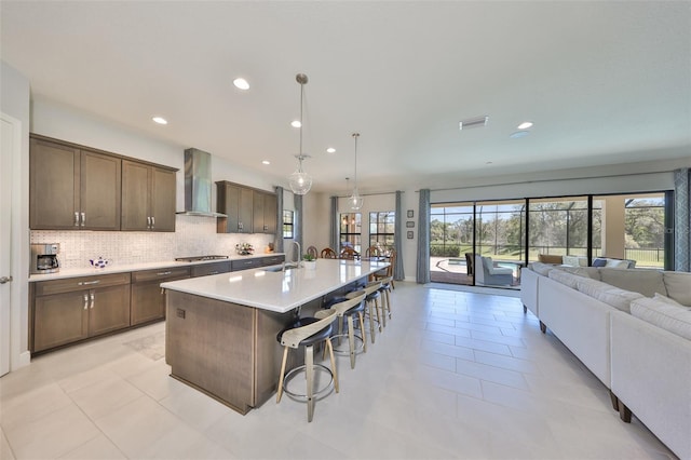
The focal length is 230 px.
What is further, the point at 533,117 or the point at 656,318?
the point at 533,117

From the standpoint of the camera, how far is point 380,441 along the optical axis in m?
1.51

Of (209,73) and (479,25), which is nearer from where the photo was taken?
(479,25)

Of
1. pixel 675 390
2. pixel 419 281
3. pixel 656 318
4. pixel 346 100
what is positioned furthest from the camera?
pixel 419 281

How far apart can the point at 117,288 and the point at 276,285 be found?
2.41 meters

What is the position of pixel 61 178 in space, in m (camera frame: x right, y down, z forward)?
(-3.25, -0.59, 2.67)

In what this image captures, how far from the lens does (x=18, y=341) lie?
7.36ft

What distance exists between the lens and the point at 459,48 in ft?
6.04

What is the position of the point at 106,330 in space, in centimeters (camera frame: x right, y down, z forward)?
(-295, 124, 289)

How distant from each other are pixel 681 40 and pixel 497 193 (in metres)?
4.22

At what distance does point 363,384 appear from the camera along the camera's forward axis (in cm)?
208

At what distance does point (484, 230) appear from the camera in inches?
263

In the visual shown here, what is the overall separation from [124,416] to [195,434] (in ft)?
2.04

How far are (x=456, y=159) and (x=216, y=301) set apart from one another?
4624mm

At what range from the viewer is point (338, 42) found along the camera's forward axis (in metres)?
1.81

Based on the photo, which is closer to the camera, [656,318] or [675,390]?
[675,390]

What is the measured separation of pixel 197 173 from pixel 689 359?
18.3 feet

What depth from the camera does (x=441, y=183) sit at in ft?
20.7

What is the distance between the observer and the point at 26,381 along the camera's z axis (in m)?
2.05

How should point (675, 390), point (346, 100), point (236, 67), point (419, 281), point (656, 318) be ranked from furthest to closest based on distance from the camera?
1. point (419, 281)
2. point (346, 100)
3. point (236, 67)
4. point (656, 318)
5. point (675, 390)

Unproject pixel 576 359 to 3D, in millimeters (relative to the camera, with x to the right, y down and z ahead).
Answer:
(2534, 1418, 2576)

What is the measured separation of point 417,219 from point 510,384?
193 inches

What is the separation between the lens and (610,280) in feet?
11.1
